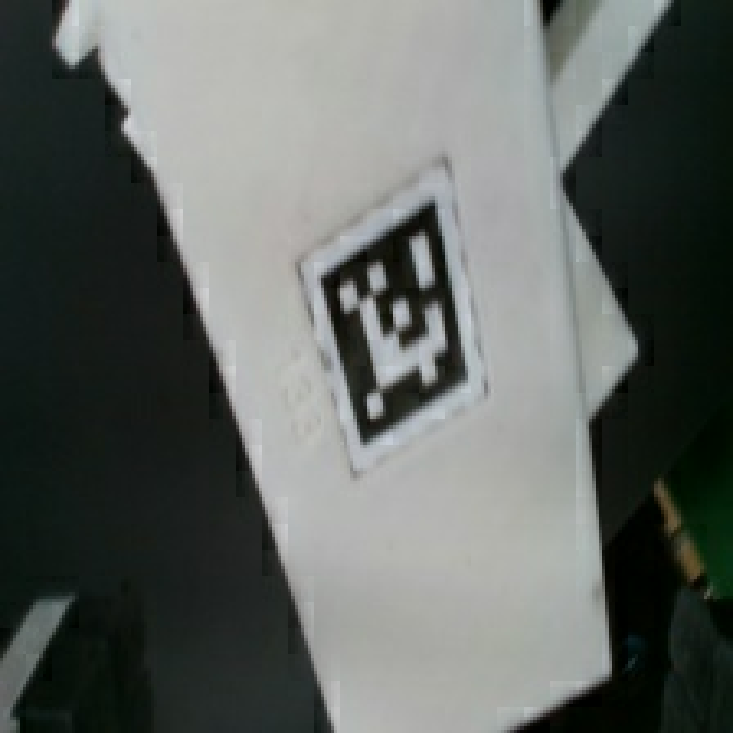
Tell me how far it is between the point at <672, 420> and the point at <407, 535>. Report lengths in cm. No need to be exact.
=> 27 centimetres
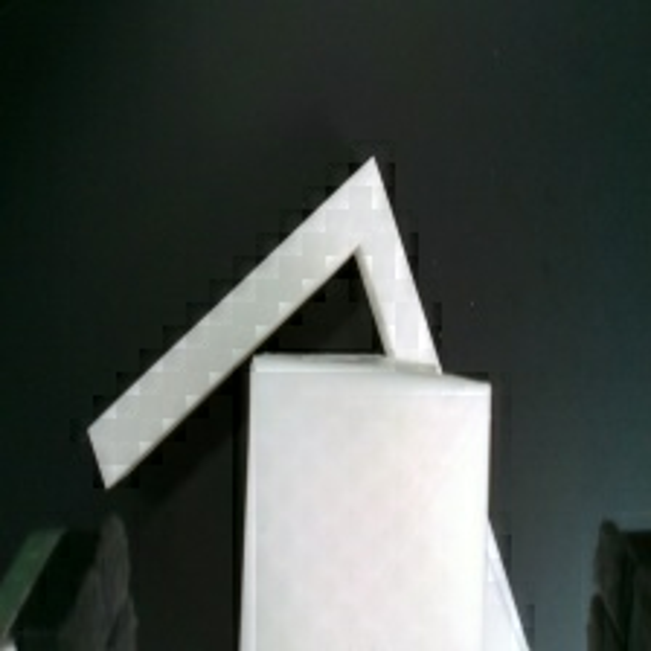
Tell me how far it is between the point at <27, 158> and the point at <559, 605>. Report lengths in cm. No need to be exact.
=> 35 centimetres
